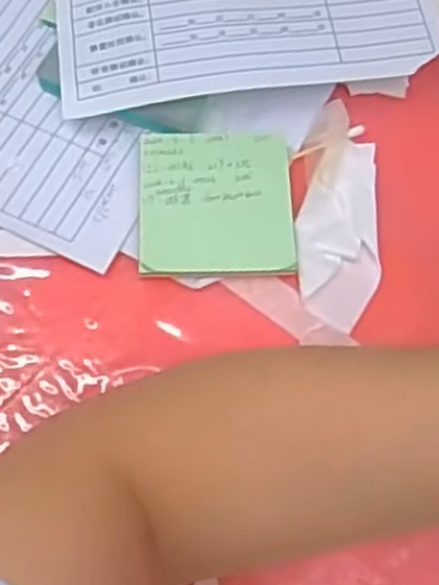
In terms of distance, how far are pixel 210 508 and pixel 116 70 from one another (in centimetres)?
23.7

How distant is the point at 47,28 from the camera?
1.471 feet

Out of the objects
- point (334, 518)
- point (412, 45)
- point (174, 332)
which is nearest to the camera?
point (334, 518)

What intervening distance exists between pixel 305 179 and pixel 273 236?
40mm

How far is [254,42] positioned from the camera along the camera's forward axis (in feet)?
1.380

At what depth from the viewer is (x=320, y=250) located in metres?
0.397

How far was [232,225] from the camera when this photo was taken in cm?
39.8

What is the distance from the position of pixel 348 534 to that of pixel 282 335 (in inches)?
4.68

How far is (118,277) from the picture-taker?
39.3cm

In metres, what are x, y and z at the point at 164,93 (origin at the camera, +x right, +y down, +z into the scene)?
(-0.029, -0.105, 0.413)

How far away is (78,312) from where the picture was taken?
0.387 metres

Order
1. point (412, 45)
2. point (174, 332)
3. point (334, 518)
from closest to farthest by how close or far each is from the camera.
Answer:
point (334, 518) < point (174, 332) < point (412, 45)

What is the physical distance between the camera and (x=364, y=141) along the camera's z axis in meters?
0.425

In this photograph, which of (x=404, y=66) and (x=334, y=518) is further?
(x=404, y=66)

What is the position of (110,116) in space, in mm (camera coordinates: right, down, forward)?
(-59, -95, 426)

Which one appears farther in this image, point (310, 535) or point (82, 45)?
point (82, 45)

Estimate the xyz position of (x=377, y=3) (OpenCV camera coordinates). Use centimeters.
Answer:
(8.9, -16.1, 43.4)

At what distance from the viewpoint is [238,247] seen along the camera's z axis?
39.6cm

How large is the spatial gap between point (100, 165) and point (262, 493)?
7.94 inches

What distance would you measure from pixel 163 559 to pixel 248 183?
0.191 m

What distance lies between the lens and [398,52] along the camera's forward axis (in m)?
0.423

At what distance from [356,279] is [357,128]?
0.284 feet

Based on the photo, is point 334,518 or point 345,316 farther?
point 345,316
